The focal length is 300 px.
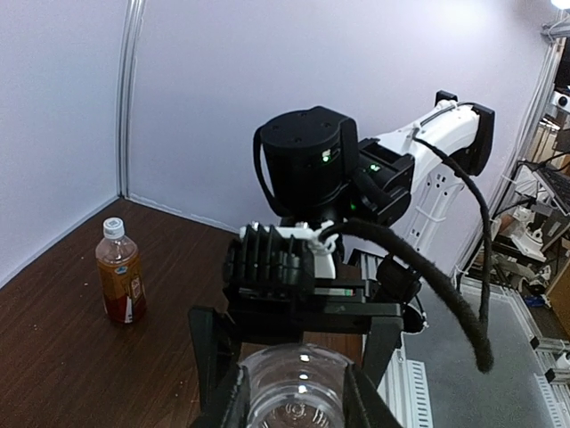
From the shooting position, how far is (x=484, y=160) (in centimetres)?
39.9

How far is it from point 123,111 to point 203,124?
0.815 ft

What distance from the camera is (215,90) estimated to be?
0.66 meters

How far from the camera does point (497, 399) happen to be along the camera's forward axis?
42.9 cm

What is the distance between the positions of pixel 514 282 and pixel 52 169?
1761mm

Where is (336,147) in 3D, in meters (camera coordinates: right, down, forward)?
(0.029, -0.051, 0.197)

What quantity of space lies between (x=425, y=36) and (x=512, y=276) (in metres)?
1.15

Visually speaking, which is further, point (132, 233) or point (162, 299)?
point (132, 233)

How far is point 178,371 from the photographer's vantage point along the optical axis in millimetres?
395

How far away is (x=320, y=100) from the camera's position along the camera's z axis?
629mm

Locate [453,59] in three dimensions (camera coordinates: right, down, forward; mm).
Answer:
(354, -361, 527)

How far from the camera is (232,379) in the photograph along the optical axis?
0.262 ft

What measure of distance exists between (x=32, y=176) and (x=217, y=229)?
0.47m

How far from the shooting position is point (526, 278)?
2317mm

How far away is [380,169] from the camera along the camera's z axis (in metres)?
0.27

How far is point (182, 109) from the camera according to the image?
689mm

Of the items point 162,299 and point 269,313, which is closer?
point 269,313

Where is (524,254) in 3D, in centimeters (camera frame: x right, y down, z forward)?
(100.5, 13.5, 103.1)

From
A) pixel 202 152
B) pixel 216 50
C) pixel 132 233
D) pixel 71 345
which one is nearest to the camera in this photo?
pixel 71 345

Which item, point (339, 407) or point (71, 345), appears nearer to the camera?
point (339, 407)

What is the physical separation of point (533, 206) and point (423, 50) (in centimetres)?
50.3

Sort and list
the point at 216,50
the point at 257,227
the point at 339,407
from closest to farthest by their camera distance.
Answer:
1. the point at 339,407
2. the point at 257,227
3. the point at 216,50

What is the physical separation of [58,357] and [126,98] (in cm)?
65.2
